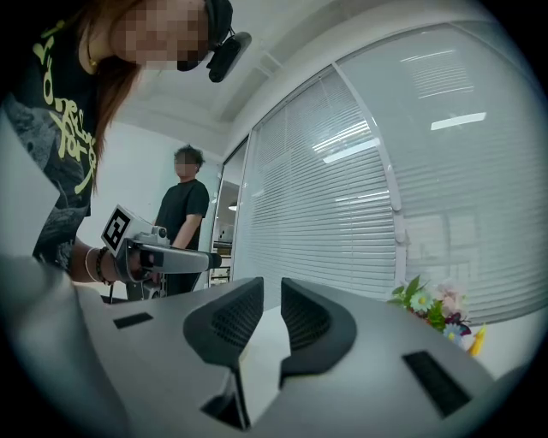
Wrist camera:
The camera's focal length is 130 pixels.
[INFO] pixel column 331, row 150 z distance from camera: 0.575 meters
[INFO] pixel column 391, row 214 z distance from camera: 0.344 meters
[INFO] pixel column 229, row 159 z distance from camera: 1.886 meters
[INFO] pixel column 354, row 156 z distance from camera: 0.481 meters
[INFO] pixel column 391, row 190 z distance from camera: 0.341 meters
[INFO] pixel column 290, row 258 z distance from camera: 0.643 meters
